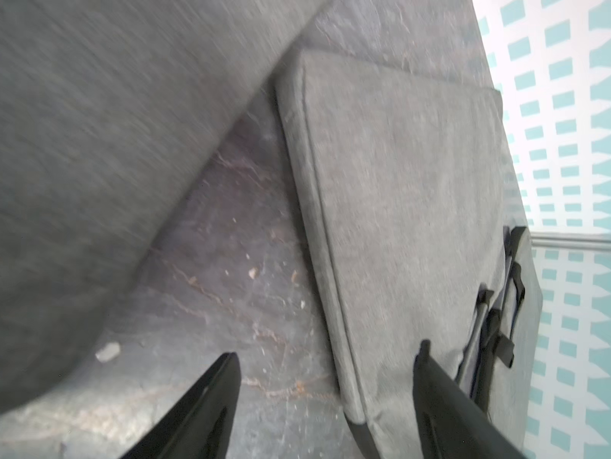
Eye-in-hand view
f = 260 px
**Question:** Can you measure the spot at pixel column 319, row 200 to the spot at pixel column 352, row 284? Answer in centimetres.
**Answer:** 5.7

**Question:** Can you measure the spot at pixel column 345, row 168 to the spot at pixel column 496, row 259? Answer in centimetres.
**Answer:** 33.9

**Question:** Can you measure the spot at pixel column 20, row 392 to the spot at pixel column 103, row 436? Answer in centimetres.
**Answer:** 4.6

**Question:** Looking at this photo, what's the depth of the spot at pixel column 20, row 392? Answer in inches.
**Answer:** 3.6

